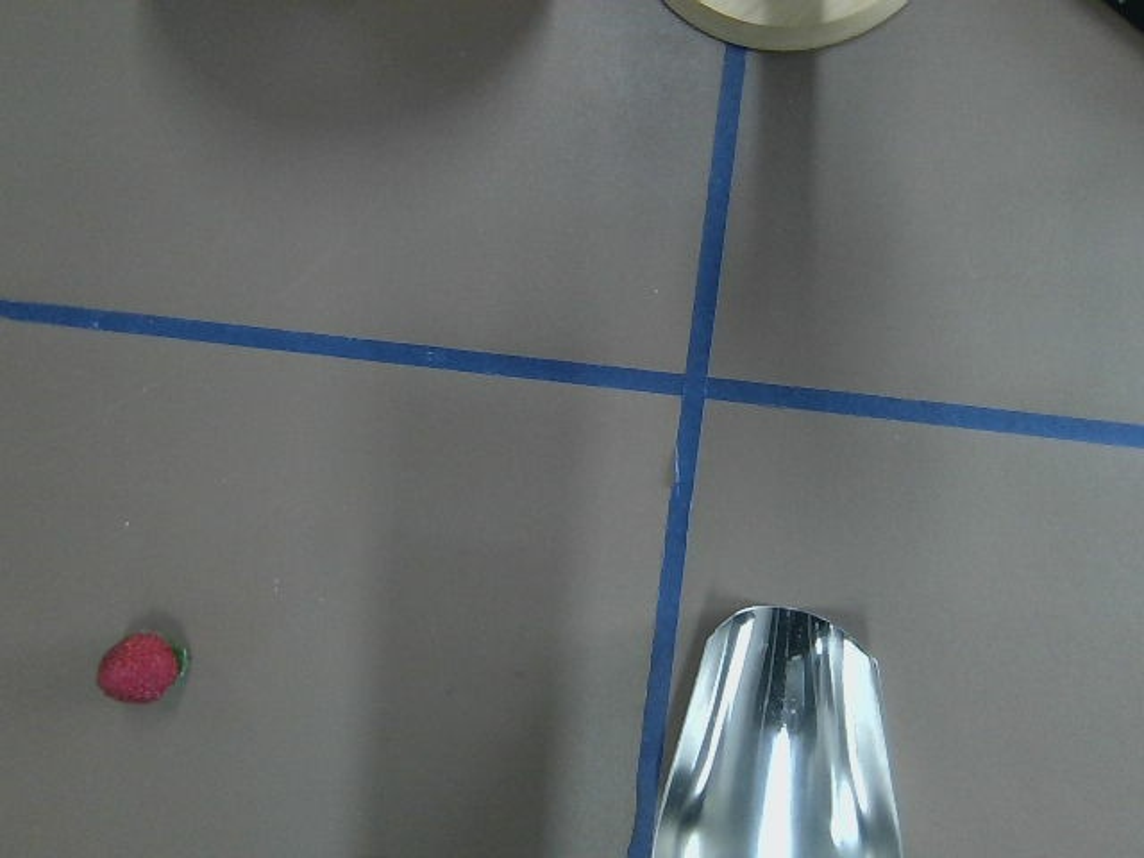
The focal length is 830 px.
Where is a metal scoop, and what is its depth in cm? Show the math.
Pixel: (780, 767)
Edge pixels: (681, 731), (882, 731)
Apparent size = 882 − 681 = 201 px
Physical size ≈ 8.3 cm
Distance from the camera = focal length × physical size ÷ apparent size = 830 × 8.3 ÷ 201 = 34.3 cm
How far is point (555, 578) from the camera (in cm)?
37.3
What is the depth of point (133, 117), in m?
0.40
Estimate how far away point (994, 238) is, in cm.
36.6
